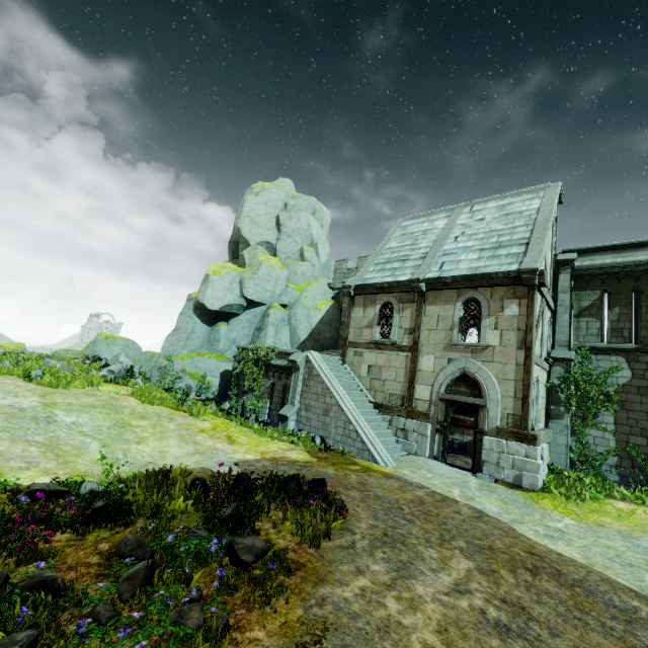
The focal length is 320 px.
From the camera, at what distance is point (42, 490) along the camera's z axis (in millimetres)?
5684

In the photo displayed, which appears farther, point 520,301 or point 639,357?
point 639,357

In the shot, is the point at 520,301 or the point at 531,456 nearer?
the point at 531,456

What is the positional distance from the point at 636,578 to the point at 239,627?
24.3 feet

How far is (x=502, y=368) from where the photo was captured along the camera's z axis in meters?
12.0

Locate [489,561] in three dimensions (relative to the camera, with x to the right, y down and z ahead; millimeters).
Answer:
(3038, 4357, 5945)

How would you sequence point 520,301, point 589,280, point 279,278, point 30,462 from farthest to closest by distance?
point 279,278 → point 589,280 → point 520,301 → point 30,462

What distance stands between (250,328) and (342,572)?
17.9m

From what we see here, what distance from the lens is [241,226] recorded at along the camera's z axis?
2583cm

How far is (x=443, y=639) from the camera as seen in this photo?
156 inches

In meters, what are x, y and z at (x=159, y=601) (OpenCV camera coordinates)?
(-1.90, 3.21, 3.74)

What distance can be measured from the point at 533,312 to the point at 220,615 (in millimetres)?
12331

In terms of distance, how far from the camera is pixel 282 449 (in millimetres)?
11773

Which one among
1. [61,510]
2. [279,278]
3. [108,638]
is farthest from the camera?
[279,278]

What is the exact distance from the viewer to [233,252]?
2850 cm

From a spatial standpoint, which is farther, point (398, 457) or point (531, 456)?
point (398, 457)

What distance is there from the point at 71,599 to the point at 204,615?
1.47m

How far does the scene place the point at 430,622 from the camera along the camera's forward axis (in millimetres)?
4180

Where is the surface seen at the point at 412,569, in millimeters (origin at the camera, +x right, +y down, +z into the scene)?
(1458, 4041, 5332)

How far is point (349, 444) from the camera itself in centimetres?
1248

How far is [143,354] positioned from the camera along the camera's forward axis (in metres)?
23.1

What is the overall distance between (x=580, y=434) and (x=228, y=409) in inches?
606

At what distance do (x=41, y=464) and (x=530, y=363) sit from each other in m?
14.1
